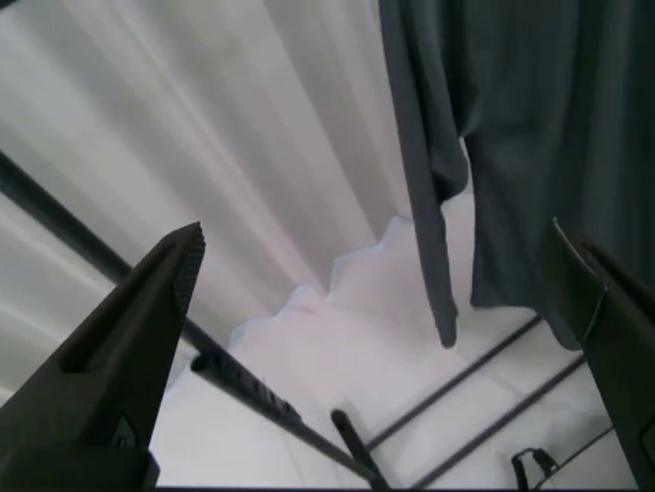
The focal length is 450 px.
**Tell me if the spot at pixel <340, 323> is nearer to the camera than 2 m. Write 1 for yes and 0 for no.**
1

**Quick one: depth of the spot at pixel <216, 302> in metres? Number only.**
1.35

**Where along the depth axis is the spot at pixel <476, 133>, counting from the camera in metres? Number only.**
0.50

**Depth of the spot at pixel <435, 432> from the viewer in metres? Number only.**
1.06

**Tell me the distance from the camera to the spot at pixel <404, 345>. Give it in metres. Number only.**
1.23

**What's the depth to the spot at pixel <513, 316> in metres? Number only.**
1.15

